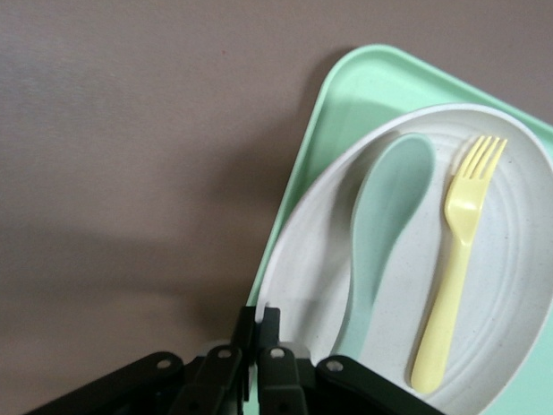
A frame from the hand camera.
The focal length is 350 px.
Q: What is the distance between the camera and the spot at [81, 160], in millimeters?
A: 177 mm
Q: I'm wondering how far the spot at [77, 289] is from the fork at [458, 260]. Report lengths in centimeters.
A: 22.0 cm
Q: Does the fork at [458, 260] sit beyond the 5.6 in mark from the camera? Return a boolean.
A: True
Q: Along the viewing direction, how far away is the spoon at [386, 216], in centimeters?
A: 17.2 cm
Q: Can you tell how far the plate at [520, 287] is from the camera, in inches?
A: 8.6 in
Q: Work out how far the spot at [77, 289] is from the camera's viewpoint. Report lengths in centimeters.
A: 18.9 cm
